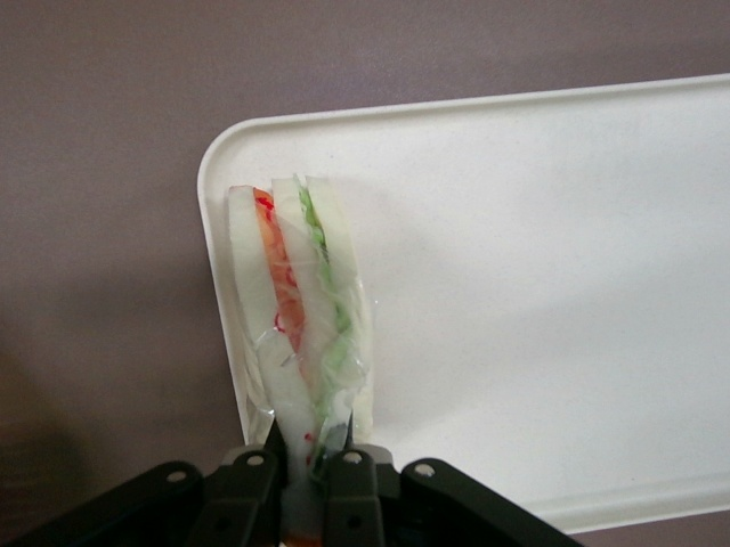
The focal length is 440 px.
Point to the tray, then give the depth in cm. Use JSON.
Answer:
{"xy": [548, 286], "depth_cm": 25.5}

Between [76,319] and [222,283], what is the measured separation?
0.084 metres

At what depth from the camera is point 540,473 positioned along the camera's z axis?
283mm

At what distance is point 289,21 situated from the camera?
21.6 cm

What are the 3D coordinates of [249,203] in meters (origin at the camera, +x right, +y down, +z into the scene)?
(-0.050, -0.032, 0.185)

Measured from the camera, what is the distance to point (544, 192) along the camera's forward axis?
0.796 ft

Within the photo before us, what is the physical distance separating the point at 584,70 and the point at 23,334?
333 millimetres

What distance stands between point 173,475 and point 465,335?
0.184m

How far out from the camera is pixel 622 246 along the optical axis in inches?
9.97

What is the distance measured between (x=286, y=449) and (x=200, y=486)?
2.7 cm

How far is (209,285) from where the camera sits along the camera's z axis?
24.2cm

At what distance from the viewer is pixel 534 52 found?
22.7 cm

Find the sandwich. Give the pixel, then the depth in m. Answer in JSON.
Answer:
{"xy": [300, 300], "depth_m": 0.157}

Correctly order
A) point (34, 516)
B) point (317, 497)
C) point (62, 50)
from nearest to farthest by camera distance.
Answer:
point (317, 497)
point (62, 50)
point (34, 516)

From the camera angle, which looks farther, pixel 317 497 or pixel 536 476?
pixel 536 476

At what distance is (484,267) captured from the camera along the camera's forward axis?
0.817ft

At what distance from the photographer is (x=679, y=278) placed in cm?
26.0

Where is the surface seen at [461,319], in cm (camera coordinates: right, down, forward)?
(5.4, 2.3, 25.5)

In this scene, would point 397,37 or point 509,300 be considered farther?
point 509,300
